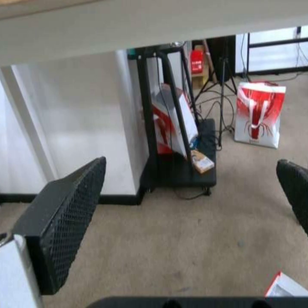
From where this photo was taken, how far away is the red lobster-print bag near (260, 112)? 125.2 cm
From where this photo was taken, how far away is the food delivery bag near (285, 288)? 41.1 cm
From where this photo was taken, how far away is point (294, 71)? 251.1 cm
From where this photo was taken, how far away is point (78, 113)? 100.0 cm
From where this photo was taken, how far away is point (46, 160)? 107.9 cm
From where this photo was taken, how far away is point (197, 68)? 235.1 cm
